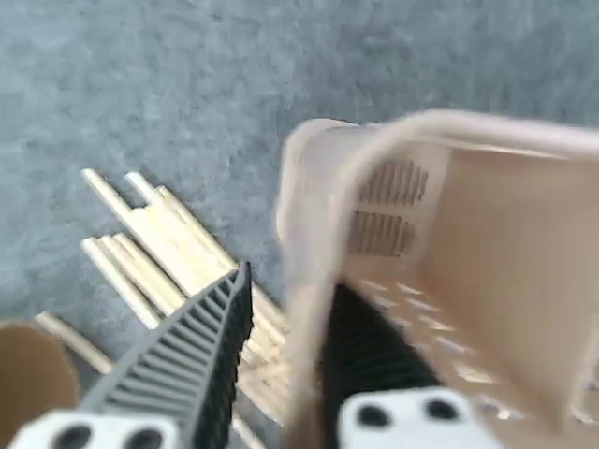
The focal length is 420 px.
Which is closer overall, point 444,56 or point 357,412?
point 357,412

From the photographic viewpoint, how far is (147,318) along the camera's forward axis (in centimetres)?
21.5

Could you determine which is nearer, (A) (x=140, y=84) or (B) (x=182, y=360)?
(B) (x=182, y=360)

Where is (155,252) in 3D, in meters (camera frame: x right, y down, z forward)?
(-0.072, 0.013, 0.215)

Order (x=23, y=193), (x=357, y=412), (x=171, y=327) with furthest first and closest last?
(x=23, y=193) → (x=171, y=327) → (x=357, y=412)

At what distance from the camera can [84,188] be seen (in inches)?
8.37

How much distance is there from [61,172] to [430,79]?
0.199 meters

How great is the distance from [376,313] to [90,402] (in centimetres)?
6.7

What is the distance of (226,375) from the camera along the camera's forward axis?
0.099 m

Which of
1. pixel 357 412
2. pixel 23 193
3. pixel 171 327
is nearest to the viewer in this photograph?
pixel 357 412

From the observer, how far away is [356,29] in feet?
0.746

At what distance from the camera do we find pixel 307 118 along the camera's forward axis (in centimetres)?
22.4

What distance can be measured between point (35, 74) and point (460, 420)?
0.235 m

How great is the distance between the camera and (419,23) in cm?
23.2

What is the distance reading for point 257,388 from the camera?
0.218 meters

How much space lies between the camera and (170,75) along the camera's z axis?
217mm

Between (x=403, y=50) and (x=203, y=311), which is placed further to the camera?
(x=403, y=50)

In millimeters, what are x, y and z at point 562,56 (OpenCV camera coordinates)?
(149, -95, 238)

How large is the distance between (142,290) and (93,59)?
119 millimetres

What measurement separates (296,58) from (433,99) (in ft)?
0.257

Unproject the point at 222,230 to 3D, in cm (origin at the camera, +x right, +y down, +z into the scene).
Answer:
(-4.0, 0.2, 22.0)

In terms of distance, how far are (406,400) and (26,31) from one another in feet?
0.788

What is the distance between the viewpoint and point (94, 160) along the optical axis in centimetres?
21.3
